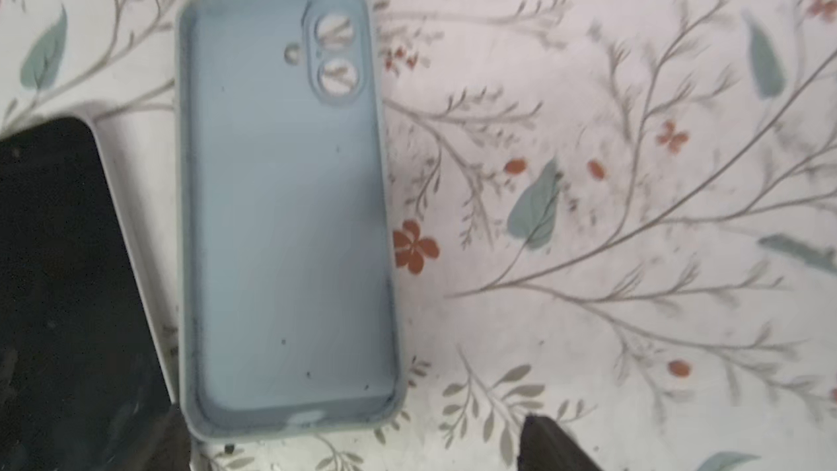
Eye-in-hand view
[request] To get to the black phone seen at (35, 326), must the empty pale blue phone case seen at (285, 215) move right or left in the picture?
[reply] Left.
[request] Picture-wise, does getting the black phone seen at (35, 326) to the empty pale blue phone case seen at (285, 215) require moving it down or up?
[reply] Up.
